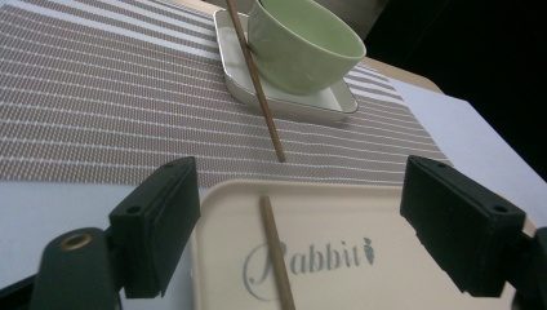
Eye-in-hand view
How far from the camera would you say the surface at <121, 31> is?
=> 9.6 in
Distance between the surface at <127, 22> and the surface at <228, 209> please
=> 8.1 in
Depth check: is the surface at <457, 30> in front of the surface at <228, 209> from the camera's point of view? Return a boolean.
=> false
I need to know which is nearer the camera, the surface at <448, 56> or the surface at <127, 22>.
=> the surface at <127, 22>
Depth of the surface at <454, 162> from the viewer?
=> 14.3 in
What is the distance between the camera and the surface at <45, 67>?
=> 7.3 in
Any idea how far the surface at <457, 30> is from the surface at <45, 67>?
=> 58.5 in
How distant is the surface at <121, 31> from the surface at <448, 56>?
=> 56.7 in
